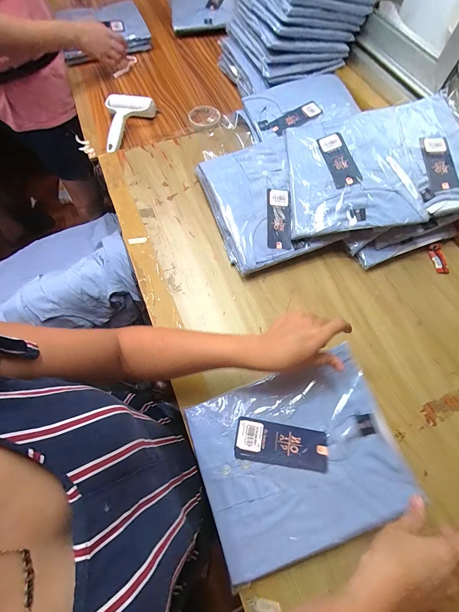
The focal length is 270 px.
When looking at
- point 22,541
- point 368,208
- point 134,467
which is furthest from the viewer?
point 368,208

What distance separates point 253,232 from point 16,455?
0.44m

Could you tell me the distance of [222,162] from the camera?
55.6cm

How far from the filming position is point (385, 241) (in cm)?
51.6

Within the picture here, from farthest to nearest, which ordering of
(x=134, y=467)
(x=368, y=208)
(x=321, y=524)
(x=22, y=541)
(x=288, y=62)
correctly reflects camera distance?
(x=288, y=62), (x=368, y=208), (x=321, y=524), (x=134, y=467), (x=22, y=541)

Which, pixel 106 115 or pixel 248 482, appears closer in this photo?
pixel 248 482

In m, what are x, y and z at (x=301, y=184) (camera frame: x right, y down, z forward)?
(0.136, -0.227, 0.515)

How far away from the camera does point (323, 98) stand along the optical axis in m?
0.64

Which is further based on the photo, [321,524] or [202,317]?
[202,317]

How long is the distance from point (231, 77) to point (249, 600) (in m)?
1.11

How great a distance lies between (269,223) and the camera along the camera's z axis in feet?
1.67

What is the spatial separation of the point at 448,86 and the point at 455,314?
0.46m

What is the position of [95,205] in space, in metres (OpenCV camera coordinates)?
(-0.572, -0.429, 1.173)

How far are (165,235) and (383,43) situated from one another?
662 mm

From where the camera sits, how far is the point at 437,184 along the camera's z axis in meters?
0.49

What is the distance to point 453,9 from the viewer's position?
50.1 cm

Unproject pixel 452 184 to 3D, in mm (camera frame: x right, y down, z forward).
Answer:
(394, -214, 483)

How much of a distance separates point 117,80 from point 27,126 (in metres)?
0.31

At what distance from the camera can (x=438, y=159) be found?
50.2 centimetres

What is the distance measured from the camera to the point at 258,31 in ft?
2.21

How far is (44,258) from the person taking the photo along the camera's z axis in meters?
1.05

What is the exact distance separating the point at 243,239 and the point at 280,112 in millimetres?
374

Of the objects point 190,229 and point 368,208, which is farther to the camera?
point 190,229
